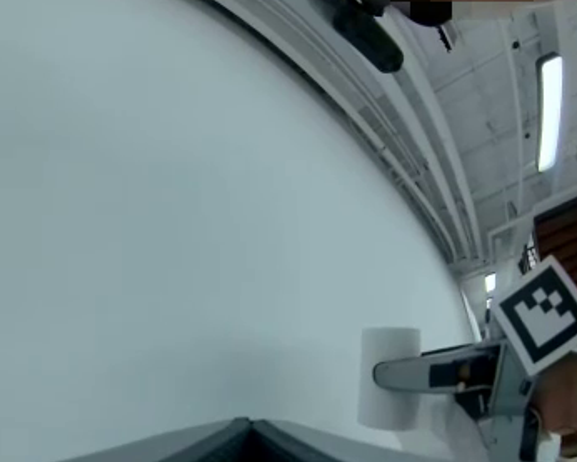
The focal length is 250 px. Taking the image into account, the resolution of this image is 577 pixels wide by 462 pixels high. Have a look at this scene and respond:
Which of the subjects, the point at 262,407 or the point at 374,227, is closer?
the point at 262,407

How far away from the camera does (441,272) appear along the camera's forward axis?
2.057 m

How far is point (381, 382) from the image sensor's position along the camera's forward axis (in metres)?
0.207

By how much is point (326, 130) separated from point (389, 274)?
644 mm

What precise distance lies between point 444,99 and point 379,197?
3.804 ft

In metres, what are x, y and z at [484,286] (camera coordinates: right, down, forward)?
(3.306, 0.743, 3.686)

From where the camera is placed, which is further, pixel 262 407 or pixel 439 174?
pixel 439 174

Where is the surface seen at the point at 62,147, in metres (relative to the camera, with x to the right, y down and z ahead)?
(-0.235, -0.105, 0.212)

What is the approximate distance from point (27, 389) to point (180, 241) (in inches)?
8.06

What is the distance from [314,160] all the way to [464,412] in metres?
0.691

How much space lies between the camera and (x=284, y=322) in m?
0.325

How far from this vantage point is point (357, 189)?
0.978 metres

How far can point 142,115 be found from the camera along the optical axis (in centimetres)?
32.6

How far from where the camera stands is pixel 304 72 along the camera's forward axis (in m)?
1.396

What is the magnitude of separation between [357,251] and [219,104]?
477mm

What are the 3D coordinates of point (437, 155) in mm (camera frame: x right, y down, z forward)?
(1129, -606, 1852)

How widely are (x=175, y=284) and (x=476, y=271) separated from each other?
4.372 metres

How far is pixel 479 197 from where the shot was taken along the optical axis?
8.240 ft

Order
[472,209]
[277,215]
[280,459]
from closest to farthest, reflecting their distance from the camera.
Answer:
[280,459] < [277,215] < [472,209]

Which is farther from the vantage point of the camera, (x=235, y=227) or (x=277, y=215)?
(x=277, y=215)

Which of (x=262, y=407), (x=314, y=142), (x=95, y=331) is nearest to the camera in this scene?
(x=95, y=331)

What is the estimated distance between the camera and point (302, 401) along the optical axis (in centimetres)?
27.7

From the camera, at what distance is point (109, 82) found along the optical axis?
12.25 inches
